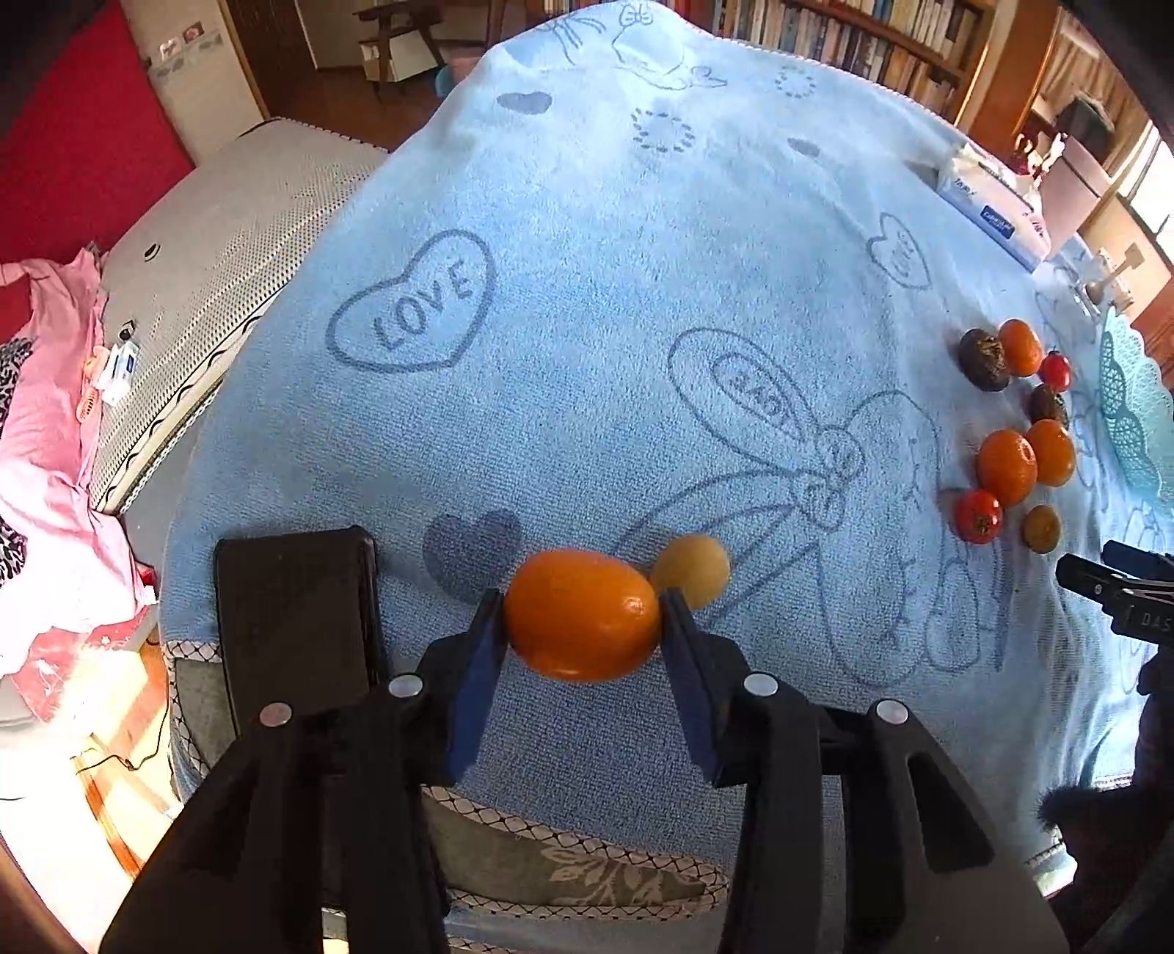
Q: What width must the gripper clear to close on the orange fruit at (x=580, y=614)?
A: approximately 3.9 centimetres
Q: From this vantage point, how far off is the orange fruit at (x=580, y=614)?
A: approximately 10.4 centimetres
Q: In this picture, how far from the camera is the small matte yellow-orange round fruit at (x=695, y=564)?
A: approximately 14.4 centimetres
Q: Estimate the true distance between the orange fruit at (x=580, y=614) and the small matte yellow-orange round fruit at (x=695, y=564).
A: approximately 5.5 centimetres
